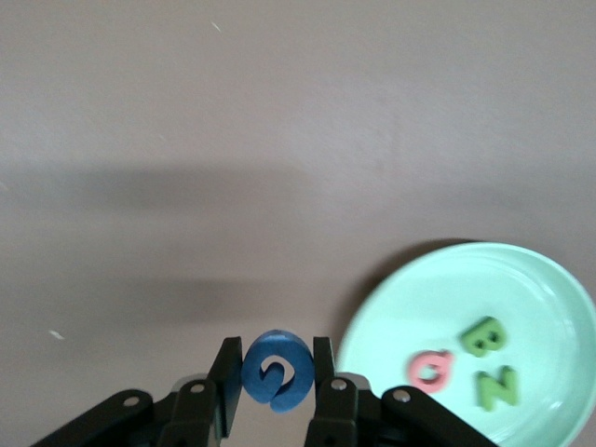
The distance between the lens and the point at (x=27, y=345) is 260 millimeters.
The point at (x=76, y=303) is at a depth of 257 millimeters.
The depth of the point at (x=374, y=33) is 242 millimeters.
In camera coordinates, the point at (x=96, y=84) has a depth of 236 millimeters.
